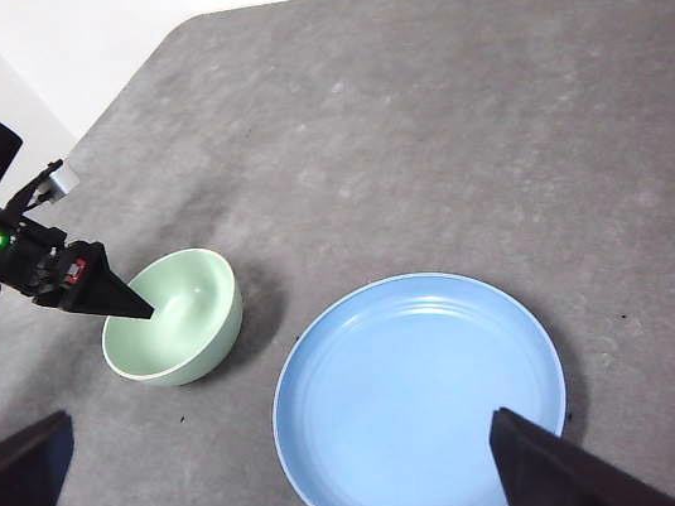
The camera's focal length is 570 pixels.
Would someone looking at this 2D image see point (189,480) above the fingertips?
no
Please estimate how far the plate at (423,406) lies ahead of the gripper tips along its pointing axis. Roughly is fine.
24 centimetres
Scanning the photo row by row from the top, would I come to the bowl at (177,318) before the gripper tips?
yes
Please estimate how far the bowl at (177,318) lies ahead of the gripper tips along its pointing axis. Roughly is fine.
40 centimetres
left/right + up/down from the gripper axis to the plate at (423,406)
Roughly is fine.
right 10 centimetres, down 15 centimetres
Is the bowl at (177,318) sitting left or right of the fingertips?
left
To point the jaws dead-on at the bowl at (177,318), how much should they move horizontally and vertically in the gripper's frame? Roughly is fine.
left 10 centimetres, down 15 centimetres
